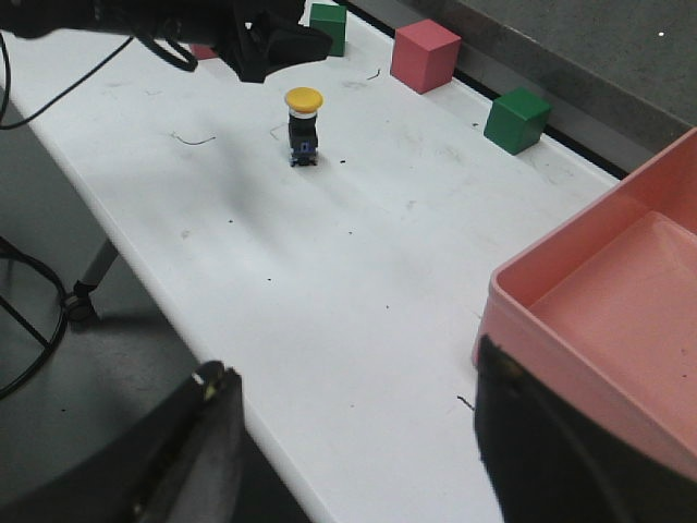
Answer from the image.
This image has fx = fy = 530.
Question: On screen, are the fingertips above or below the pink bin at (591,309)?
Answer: below

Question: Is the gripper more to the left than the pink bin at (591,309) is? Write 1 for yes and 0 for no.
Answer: 1

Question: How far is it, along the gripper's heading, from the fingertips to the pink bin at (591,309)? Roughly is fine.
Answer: 33 cm

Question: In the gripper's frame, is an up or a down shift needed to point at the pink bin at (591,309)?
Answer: down

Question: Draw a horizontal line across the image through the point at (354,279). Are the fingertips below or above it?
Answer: below

